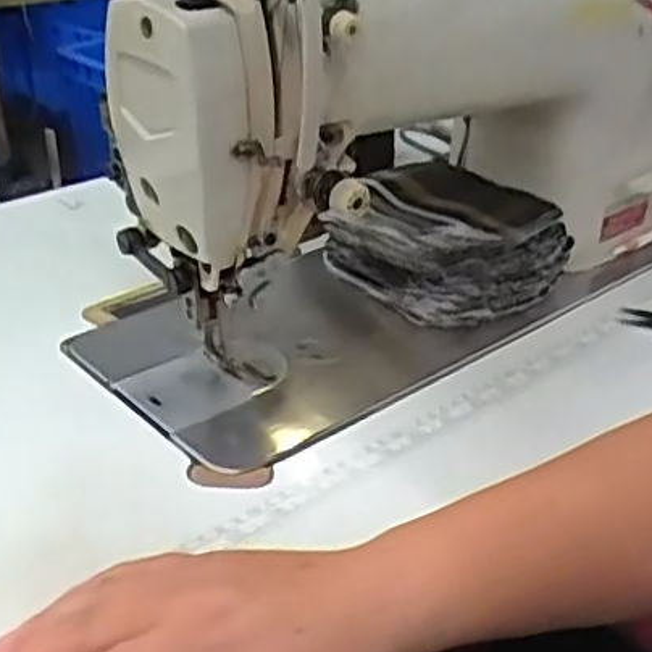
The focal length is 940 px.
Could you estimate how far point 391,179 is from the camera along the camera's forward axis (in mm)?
696

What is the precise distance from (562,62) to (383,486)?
311 mm

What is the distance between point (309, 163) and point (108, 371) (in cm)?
19.3

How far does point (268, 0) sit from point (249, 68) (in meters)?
0.03

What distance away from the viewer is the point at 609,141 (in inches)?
26.42

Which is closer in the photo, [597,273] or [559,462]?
[559,462]

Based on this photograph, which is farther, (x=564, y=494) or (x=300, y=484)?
(x=300, y=484)

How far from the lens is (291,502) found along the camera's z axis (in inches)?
18.79

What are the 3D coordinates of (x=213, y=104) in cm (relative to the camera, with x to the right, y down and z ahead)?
(-5.3, -10.5, 45.1)

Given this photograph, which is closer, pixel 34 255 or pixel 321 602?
pixel 321 602

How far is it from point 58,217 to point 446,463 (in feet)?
1.30

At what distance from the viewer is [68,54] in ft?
4.27

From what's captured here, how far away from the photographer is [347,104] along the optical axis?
0.50 meters

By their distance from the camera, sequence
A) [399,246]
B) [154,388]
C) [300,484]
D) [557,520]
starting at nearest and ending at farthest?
1. [557,520]
2. [300,484]
3. [154,388]
4. [399,246]

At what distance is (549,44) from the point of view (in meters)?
0.61

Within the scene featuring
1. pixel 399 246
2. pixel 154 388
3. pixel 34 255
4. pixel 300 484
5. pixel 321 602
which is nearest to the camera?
pixel 321 602

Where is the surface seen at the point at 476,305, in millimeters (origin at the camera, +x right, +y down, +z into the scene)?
(98, -13, 613)

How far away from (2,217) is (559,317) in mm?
429

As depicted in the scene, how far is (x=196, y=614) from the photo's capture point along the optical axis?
35.0 centimetres

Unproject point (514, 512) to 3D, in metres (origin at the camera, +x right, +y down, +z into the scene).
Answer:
(0.081, 0.080, 0.400)

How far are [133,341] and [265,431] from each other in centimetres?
11.4

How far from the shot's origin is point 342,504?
1.602ft

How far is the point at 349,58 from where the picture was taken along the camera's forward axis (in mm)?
484
